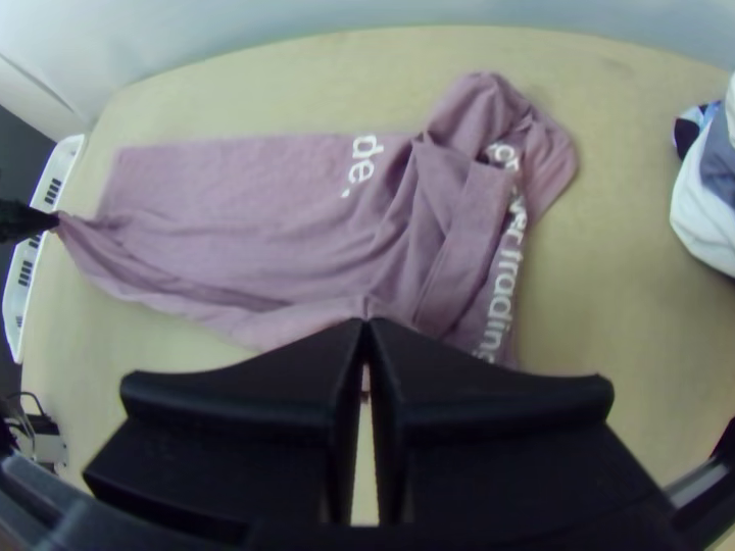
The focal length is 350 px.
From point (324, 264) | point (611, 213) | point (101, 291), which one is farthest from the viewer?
point (101, 291)

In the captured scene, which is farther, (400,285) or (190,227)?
(190,227)

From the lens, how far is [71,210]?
1.572ft

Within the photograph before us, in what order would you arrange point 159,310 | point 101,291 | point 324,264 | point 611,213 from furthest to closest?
point 101,291 > point 159,310 > point 324,264 > point 611,213

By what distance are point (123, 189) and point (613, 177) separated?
57.7 cm

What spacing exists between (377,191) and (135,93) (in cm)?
58.7

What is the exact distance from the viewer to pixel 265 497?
3.5 cm

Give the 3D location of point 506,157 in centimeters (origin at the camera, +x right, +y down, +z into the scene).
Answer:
(9.3, -7.7, 21.1)

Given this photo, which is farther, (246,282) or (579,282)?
(246,282)

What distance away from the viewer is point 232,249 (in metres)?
0.30

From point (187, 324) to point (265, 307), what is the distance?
9.5 cm

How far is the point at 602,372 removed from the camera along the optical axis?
0.18 metres

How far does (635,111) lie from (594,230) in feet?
0.40

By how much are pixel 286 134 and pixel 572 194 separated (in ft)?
0.85

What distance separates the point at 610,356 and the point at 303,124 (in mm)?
323

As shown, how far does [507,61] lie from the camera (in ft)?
0.83

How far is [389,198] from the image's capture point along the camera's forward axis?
0.25 m

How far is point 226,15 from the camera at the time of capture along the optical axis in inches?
14.14

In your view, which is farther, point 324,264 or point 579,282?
point 324,264

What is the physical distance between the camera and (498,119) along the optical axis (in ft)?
0.69

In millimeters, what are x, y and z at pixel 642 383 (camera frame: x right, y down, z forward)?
(178, 77, 169)

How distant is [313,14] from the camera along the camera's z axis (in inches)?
13.61

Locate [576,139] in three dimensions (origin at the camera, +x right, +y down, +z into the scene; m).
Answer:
(0.161, -0.100, 0.219)
